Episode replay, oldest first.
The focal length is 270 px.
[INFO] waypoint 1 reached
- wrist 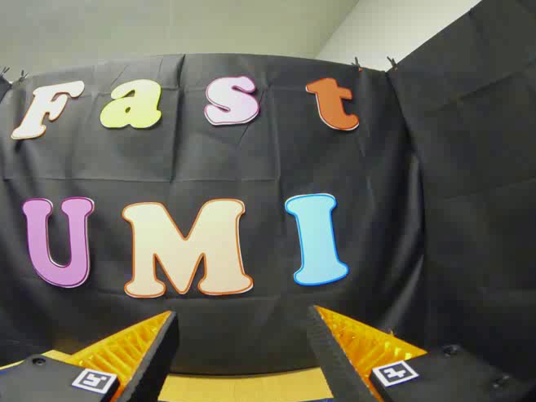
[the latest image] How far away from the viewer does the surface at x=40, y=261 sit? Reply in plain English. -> Somewhere near 53 cm.
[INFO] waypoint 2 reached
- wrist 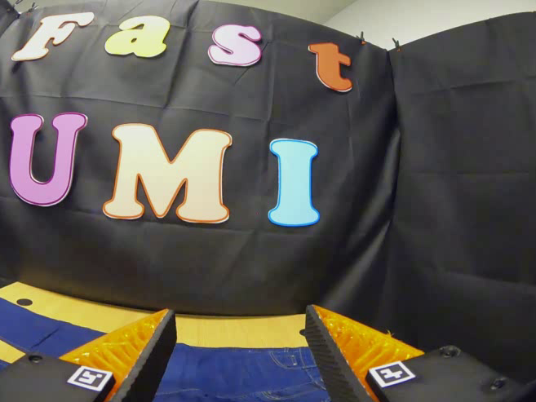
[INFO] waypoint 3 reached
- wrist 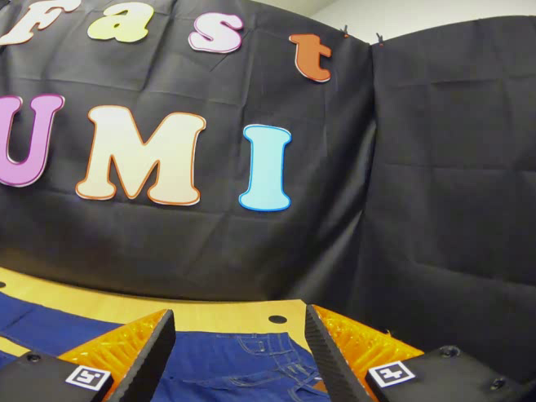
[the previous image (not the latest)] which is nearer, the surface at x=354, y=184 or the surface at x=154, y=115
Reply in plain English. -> The surface at x=154, y=115 is in front.
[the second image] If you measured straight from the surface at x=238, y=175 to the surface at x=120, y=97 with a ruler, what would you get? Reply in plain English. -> About 46 cm.
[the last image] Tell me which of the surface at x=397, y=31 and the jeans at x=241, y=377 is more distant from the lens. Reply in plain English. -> It would be the surface at x=397, y=31.
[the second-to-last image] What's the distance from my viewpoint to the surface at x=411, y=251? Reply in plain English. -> Its depth is about 86 cm.
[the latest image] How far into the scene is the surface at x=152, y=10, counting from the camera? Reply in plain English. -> It's about 62 cm away.
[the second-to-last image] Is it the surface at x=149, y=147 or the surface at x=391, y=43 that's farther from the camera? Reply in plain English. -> The surface at x=391, y=43 is further.
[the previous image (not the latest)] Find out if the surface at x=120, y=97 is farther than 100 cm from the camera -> no
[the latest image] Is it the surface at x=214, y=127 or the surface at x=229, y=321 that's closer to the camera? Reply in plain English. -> The surface at x=229, y=321, I think.
